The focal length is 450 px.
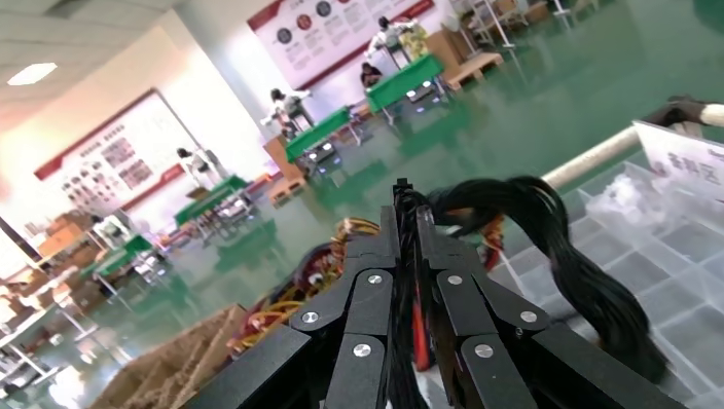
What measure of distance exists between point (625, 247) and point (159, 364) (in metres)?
0.670

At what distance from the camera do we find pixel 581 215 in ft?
1.989

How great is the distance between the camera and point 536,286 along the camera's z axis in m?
0.535

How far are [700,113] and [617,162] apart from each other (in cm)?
11.3

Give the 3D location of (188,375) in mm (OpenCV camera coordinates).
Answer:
(-229, 227, 593)

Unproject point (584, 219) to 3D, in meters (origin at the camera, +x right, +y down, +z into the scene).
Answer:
(0.300, 0.020, 0.593)

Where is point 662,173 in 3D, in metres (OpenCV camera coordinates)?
(0.381, -0.040, 0.553)

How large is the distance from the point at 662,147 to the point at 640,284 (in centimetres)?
19.0

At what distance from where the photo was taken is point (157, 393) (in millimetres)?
591

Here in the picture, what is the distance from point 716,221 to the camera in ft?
1.495

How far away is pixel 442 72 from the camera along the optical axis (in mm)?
7462

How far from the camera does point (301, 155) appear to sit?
26.689 feet

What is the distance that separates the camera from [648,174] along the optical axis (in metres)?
0.567

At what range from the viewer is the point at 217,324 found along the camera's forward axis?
0.659 m

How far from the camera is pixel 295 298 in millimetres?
527
